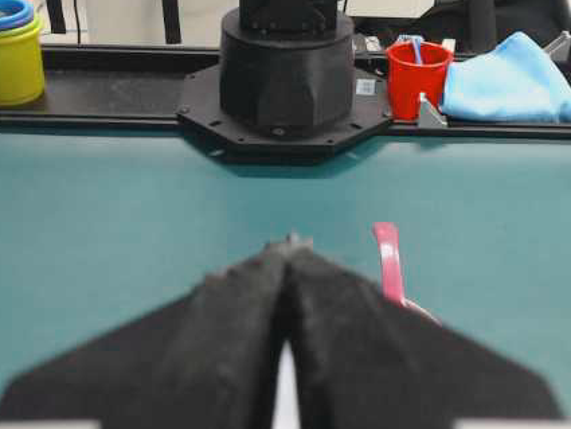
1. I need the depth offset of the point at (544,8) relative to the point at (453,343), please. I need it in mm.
Along the optical axis, the point at (544,8) is offset behind the point at (453,343) by 1757 mm.
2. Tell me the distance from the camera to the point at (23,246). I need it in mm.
From the viewpoint of this photo, the point at (23,246) is 634 mm away.
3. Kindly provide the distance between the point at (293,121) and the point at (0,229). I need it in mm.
A straight line from the point at (293,121) to the point at (0,229) would be 260 mm long.
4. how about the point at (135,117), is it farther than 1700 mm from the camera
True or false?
false
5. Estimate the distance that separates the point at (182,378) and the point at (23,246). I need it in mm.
The vector from the point at (182,378) to the point at (23,246) has a length of 592 mm.
